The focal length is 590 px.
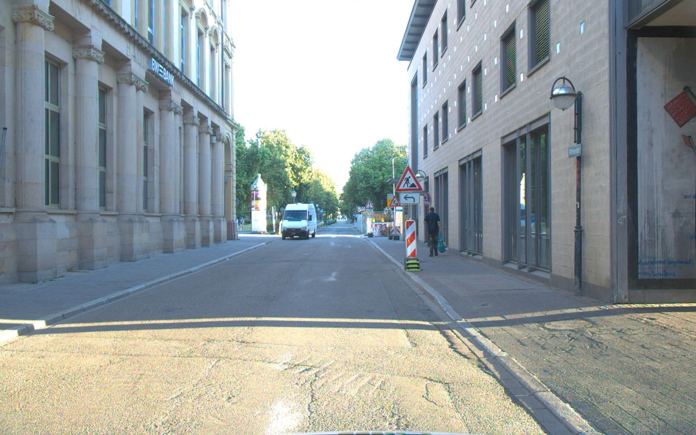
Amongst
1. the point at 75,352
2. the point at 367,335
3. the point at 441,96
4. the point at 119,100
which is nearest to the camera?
the point at 75,352

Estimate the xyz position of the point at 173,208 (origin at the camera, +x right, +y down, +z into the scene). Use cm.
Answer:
(-736, -21, 2395)

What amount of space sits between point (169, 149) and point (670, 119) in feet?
63.0

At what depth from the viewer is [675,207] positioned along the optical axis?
930cm

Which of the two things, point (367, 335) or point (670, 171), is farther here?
point (670, 171)

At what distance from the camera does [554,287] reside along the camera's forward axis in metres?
11.5

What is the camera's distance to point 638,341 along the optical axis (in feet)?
22.3

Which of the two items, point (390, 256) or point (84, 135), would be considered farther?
point (390, 256)

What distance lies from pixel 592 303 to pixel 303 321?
467 centimetres

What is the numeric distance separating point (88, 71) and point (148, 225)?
19.4 feet

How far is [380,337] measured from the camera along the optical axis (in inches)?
305

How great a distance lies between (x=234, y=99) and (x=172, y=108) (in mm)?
14978

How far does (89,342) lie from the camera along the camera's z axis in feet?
25.0

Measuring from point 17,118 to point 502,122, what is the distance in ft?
39.1

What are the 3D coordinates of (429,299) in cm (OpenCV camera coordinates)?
(150, 161, 1153)

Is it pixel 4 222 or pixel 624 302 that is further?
pixel 4 222

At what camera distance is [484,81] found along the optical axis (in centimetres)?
1804

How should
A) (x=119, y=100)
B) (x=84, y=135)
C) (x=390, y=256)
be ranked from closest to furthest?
(x=84, y=135) < (x=119, y=100) < (x=390, y=256)

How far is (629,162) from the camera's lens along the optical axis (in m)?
9.28

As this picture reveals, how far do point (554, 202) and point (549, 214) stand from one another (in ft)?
5.23

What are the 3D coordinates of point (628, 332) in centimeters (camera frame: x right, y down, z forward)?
(342, 140, 729)

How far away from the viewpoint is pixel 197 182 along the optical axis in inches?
1089

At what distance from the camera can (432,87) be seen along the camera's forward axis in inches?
1124
